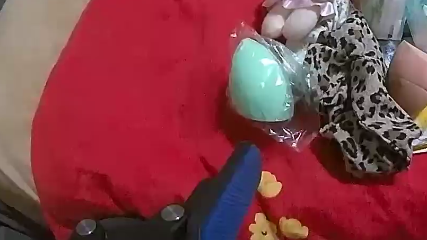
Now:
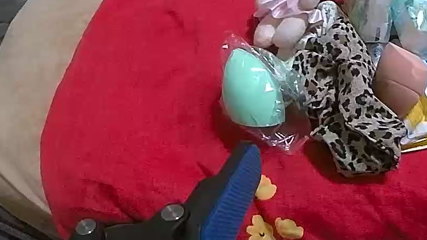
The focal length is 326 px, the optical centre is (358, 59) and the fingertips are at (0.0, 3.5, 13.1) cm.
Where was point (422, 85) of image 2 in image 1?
out of view
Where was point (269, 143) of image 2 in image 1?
[276, 138]
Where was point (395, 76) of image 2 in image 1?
[409, 75]
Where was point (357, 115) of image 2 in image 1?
[371, 114]
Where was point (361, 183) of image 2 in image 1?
[371, 184]
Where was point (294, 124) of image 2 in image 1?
[302, 120]
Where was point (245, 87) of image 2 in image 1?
[254, 78]
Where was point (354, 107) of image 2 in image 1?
[368, 105]
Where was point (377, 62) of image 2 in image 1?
[389, 60]
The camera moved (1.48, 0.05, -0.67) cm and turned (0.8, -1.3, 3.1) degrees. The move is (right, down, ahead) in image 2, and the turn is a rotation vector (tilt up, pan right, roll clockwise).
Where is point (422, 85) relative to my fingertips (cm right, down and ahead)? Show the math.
In image 1: out of view, so can't triangulate
Depth by eye ≈ 22.6 cm
Right of the camera = (x − centre x) × depth ÷ focal length = (422 − 358) × 22.6 ÷ 326 = 4.4 cm
Down from the camera = (y − centre y) × depth ÷ focal length = (85 − 59) × 22.6 ÷ 326 = 1.8 cm
From the fingertips = (right, down, depth) − fingertips = (4.4, 1.8, 22.6) − (0.0, 3.5, 13.1) = (4.4, -1.7, 9.5) cm
Between the fingers? no
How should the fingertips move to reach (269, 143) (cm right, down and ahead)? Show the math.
In image 1: (276, 138)
Lens distortion: too large to triangulate
Depth by eye ≈ 21.0 cm
Right of the camera ≈ -6.0 cm
Down from the camera ≈ 5.6 cm
From the fingertips = (right, down, depth) − fingertips = (-6.0, 5.6, 21.0) − (0.0, 3.5, 13.1) = (-6.0, 2.1, 7.9) cm
Between the fingers? no
